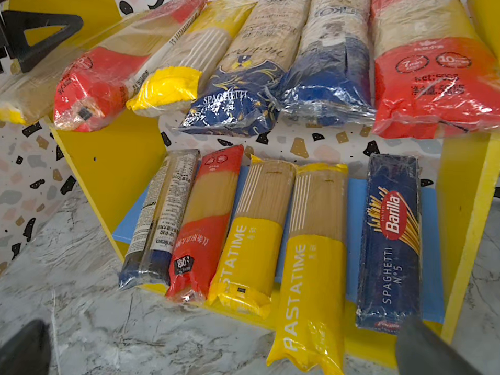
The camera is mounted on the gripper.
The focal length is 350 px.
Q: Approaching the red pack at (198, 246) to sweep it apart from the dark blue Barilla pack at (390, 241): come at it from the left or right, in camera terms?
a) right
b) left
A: a) right
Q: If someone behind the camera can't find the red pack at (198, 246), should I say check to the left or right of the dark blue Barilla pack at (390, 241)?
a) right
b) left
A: b) left
